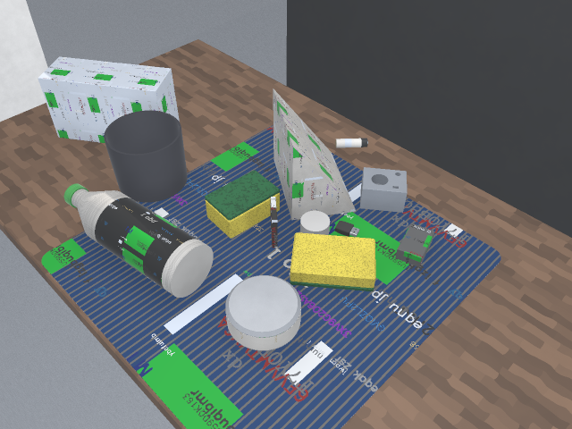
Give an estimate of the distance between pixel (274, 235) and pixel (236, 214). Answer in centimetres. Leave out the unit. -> 6
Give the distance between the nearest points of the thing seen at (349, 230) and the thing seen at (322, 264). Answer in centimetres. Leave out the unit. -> 2
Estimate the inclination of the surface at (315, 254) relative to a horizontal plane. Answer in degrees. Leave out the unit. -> 0
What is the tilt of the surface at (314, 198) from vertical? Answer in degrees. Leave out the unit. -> 0
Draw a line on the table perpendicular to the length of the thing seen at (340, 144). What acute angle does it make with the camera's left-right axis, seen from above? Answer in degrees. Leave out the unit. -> 87
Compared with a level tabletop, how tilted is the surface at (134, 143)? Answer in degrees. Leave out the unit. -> 89
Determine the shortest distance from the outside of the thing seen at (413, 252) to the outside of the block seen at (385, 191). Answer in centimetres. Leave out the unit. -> 4
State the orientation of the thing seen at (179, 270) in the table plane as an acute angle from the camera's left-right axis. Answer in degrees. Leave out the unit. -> 37
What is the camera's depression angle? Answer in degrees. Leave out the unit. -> 44
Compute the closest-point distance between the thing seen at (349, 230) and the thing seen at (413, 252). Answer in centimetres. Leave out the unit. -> 6
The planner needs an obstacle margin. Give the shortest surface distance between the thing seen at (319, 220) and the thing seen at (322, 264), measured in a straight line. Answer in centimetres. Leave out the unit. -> 1
